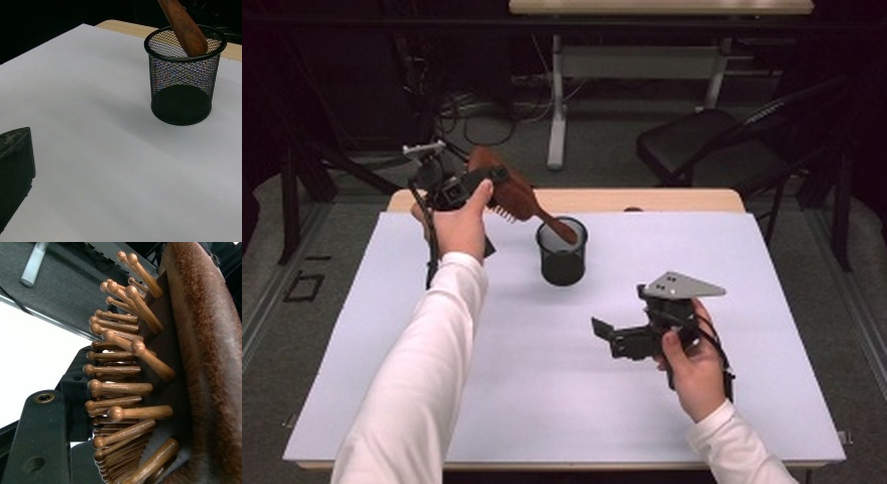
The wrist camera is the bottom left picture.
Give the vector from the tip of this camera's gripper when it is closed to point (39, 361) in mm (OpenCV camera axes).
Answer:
(-134, -4, 216)

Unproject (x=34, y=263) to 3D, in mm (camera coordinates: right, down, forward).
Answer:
(-512, -592, 1327)

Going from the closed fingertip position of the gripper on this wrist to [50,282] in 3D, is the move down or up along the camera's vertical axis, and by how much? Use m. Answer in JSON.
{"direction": "up", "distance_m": 0.510}

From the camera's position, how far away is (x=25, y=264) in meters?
1.344

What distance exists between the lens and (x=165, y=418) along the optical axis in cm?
7.0

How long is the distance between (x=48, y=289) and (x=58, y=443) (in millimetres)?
1456

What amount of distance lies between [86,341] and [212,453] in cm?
40.2

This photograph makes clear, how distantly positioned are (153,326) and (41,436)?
5.2cm

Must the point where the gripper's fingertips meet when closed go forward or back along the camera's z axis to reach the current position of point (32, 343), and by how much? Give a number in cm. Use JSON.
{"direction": "forward", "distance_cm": 24.7}

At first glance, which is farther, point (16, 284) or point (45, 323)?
point (16, 284)

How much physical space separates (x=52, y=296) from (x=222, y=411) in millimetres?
1447

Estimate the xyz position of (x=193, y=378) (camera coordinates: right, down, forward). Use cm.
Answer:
(1.9, 0.4, 5.7)

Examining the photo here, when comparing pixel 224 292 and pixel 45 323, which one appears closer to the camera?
pixel 224 292

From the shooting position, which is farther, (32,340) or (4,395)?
(32,340)

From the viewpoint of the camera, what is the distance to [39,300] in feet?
4.218

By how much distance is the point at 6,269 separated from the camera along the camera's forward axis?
48.60 inches

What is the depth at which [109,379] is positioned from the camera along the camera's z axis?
0.089m

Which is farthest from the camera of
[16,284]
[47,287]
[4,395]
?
[47,287]

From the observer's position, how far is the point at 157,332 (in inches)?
3.16

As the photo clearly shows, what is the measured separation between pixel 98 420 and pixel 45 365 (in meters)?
0.269

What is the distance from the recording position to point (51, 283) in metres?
1.405

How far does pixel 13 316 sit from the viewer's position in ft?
1.183

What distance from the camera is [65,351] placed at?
0.392 metres

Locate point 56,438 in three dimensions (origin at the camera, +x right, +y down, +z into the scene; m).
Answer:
(-0.018, 0.022, 0.063)

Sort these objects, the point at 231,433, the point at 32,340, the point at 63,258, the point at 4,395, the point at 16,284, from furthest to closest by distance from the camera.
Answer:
1. the point at 63,258
2. the point at 16,284
3. the point at 32,340
4. the point at 4,395
5. the point at 231,433

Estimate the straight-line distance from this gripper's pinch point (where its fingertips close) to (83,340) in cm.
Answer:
33.8

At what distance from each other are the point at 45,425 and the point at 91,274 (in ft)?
6.019
